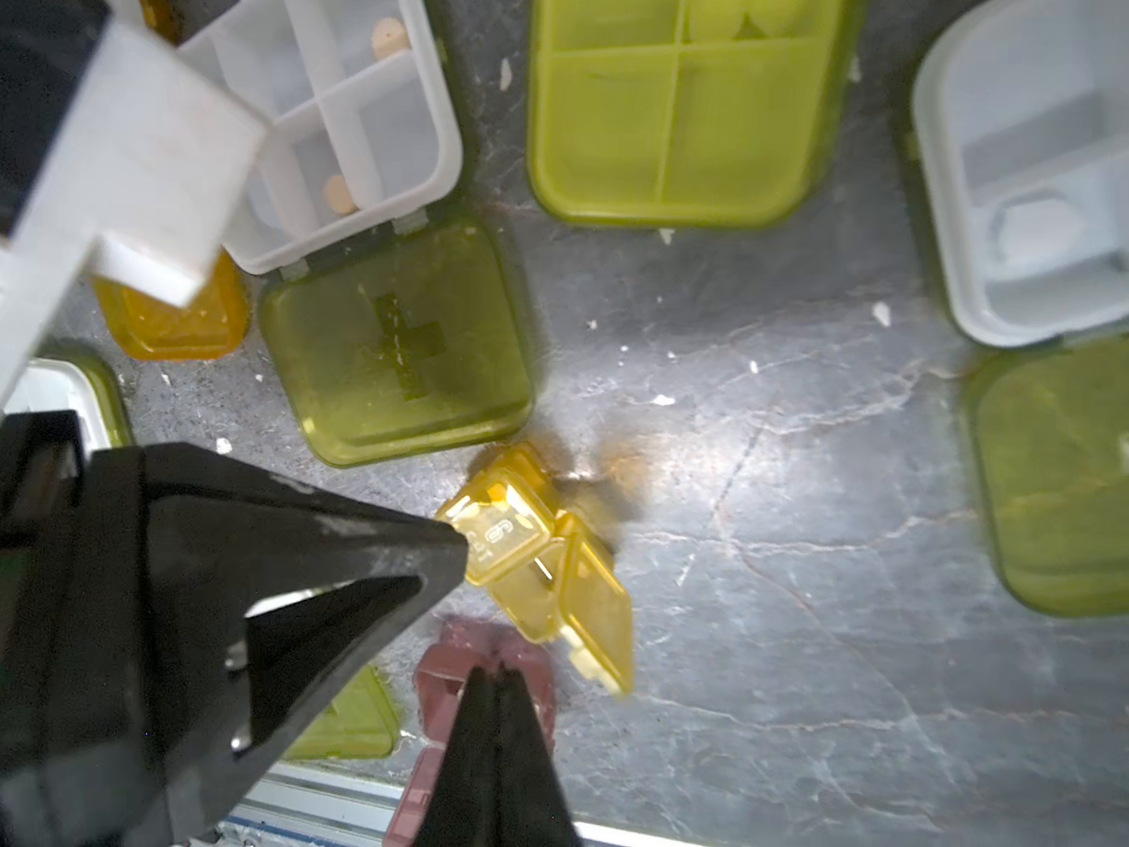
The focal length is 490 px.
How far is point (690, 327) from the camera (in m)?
0.151
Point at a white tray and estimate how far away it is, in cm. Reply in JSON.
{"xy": [1073, 99], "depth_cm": 10.4}
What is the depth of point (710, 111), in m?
0.115
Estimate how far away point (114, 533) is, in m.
0.085
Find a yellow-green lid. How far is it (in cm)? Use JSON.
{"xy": [683, 114], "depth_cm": 11.7}
